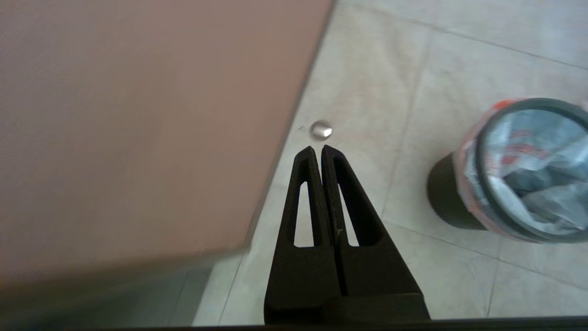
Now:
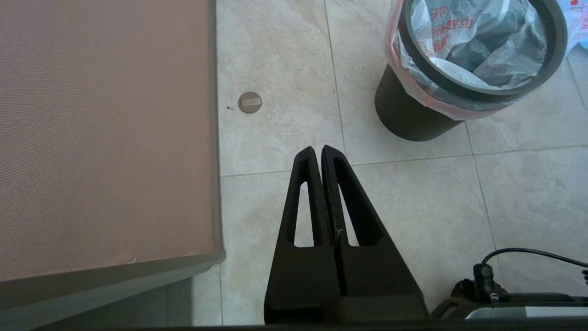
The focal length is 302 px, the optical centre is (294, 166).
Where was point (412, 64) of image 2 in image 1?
[474, 175]
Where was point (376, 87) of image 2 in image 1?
[436, 162]
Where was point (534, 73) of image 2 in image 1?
[581, 228]
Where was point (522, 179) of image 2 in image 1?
[535, 302]
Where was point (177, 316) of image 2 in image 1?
[193, 281]
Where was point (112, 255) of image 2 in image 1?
[192, 242]
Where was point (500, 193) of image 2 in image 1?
[508, 305]
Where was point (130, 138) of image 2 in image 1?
[232, 156]
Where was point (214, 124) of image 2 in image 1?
[284, 138]
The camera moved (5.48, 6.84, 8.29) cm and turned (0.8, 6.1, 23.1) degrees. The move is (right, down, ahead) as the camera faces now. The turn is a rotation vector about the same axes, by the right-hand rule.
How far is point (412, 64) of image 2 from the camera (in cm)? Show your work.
Same point in image 1: (474, 175)
Lens distortion: small
Without the rotation = (474, 175) rotated by (-0.8, -6.1, -23.1) degrees = (424, 117)
Shift in y = 117 − 64 = 53 px
Pixels from centre = 117 − 166 = -49 px
Depth = (focal length × move down − pixels from centre × move ahead) ÷ shift = (302 × 6.84 − (-49) × 8.29) ÷ 53 = (2065.68 − (-406.21)) ÷ 53 = 2471.89 ÷ 53 = 46.6 cm
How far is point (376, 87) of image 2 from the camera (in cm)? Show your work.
Same point in image 1: (436, 162)
Lens distortion: small
Without the rotation = (436, 162) rotated by (-0.8, -6.1, -23.1) degrees = (388, 119)
Shift in y = 119 − 87 = 32 px
Pixels from centre = 119 − 166 = -47 px
Depth = (focal length × move down − pixels from centre × move ahead) ÷ shift = (302 × 6.84 − (-47) × 8.29) ÷ 32 = (2065.68 − (-389.63)) ÷ 32 = 2455.31 ÷ 32 = 76.7 cm
